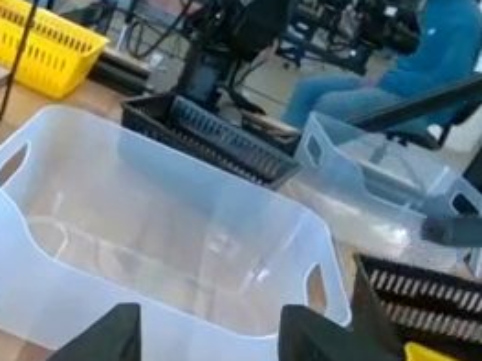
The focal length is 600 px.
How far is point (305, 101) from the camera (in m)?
0.771
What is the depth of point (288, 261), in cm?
40.8
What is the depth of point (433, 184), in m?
0.711
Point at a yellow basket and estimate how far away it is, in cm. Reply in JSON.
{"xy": [59, 61], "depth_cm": 61.4}
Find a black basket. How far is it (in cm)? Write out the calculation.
Pixel: (189, 136)
Endpoints: (126, 100), (291, 171)
Size in the image = √((291 − 126)² + (171 − 100)²) = 180 px
Real size ≈ 17.9 cm
Distance = focal length × real size / size in the image = 600 × 17.9 / 180 = 59.7 cm
